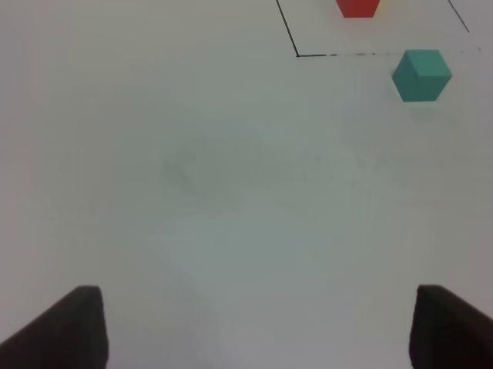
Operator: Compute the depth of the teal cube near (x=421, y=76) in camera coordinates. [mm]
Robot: That's 441 mm.
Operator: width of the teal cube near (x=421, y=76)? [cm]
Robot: 5.8 cm
